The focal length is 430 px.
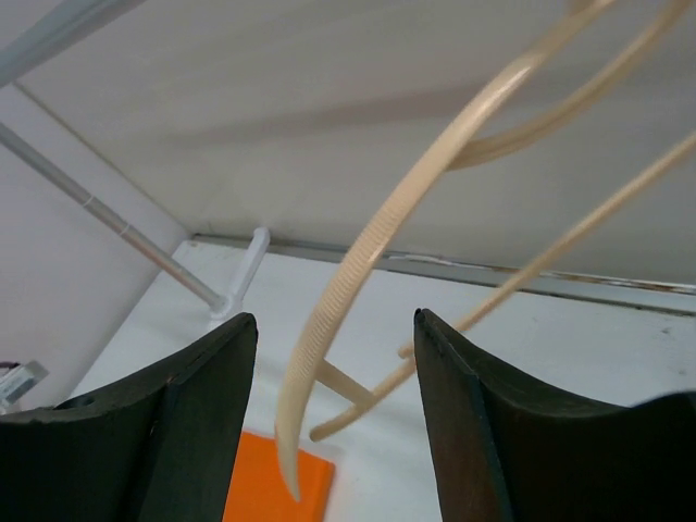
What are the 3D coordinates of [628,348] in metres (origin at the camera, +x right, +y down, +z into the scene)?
(0.297, 0.090, 0.455)

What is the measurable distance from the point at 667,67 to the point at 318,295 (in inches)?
21.29

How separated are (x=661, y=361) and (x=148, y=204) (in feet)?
3.31

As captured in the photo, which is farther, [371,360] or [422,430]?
[371,360]

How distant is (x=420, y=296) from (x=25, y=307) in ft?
2.58

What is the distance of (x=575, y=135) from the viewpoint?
0.38 m

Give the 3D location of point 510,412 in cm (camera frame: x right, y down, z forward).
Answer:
(2.3, 2.1, 6.1)

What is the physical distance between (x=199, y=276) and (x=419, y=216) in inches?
21.58

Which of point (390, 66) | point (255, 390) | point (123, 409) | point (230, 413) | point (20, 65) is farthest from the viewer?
point (255, 390)

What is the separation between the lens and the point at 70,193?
1.842ft

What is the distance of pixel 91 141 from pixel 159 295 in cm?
35.0

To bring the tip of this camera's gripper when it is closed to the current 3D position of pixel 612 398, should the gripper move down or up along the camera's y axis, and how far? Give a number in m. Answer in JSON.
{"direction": "down", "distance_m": 0.118}

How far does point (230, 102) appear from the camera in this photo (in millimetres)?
565

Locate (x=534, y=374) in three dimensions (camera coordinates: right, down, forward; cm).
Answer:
(21.0, 12.6, 48.7)

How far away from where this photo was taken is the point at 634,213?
42.2cm

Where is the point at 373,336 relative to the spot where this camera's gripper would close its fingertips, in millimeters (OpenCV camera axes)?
(39, 85, 473)

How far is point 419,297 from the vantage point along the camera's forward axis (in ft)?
2.06

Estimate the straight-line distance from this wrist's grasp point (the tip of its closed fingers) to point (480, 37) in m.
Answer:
0.30

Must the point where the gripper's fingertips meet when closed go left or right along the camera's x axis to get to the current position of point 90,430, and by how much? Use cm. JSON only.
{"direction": "left", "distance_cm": 2.8}

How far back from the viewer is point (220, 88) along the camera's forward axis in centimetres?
55.0

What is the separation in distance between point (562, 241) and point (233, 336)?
0.46 m

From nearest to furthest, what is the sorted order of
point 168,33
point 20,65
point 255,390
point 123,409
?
1. point 123,409
2. point 20,65
3. point 168,33
4. point 255,390

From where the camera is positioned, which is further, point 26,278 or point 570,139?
point 26,278

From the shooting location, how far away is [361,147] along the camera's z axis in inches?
20.54

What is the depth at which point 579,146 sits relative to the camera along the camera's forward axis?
0.38 m

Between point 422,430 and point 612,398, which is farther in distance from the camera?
point 422,430

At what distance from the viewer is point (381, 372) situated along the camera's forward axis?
1.910ft
